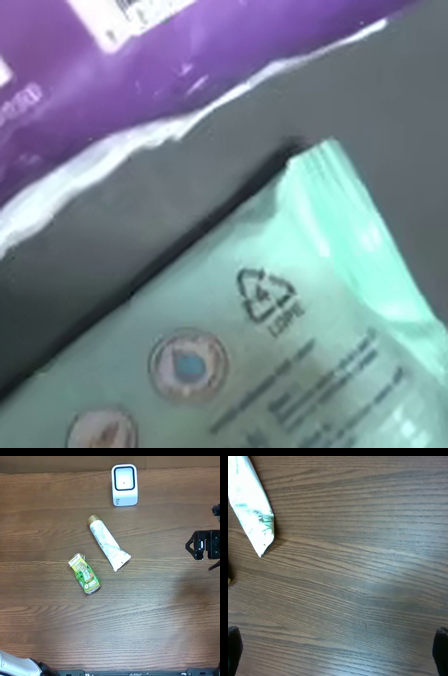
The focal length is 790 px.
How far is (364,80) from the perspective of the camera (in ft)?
0.525

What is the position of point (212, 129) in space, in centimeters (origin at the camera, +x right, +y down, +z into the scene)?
(-0.3, -1.8, 15.1)

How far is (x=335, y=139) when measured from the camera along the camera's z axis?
15.8 cm

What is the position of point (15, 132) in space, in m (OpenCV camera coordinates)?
(-0.024, -0.011, 0.088)

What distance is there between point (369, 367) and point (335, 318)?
1.0cm

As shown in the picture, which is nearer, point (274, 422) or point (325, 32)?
point (325, 32)

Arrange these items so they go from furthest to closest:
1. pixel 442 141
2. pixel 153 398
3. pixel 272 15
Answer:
pixel 442 141
pixel 153 398
pixel 272 15

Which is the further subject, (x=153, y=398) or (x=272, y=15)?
(x=153, y=398)

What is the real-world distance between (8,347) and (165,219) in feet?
0.123

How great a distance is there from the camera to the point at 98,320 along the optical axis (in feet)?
0.463

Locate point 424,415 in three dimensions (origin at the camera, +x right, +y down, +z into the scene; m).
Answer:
(0.034, 0.033, 0.145)

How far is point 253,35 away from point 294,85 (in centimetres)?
5.8

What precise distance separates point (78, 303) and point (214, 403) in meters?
0.030

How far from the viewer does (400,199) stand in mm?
161

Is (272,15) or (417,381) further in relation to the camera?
(417,381)

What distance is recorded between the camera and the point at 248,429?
0.448ft

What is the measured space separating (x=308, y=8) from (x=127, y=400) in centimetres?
7.2

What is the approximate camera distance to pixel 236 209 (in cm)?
14.9

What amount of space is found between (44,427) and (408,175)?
0.084 metres

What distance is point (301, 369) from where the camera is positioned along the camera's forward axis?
14.0 cm

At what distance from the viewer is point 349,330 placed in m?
0.144

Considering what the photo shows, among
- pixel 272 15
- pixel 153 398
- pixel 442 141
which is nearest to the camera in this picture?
pixel 272 15

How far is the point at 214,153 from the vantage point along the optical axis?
0.151 meters
